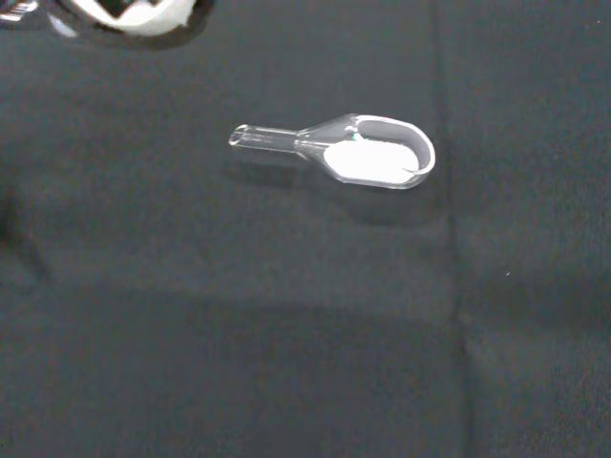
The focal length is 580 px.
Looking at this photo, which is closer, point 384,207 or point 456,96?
point 384,207

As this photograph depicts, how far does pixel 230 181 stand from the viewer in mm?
302

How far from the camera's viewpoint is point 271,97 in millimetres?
334

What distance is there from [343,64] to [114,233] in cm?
16.9

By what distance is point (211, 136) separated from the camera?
0.316m

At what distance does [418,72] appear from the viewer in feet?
1.160

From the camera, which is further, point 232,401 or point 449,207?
point 449,207

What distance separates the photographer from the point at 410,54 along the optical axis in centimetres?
36.1

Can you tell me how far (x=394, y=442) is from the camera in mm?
240

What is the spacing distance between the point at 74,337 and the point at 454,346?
167mm

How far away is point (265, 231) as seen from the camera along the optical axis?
28.8 centimetres

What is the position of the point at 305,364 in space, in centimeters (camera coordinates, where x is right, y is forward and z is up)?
(-0.1, 25.4, -5.9)

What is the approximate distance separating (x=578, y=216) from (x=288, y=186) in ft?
0.496

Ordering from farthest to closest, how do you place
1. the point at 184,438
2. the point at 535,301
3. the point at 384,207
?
the point at 384,207 > the point at 535,301 > the point at 184,438

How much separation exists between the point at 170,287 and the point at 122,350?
3.4cm

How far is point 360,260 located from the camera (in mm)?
283

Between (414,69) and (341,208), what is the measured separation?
0.114 meters

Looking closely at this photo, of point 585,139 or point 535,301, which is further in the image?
point 585,139

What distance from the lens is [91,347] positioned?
0.251 meters

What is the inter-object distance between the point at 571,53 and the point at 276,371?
277mm

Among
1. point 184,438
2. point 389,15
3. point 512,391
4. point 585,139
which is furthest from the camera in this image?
point 389,15

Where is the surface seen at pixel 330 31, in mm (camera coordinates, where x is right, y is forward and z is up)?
(14, 366, 124)

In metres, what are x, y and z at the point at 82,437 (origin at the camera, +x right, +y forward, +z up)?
(-0.089, 0.232, -0.082)
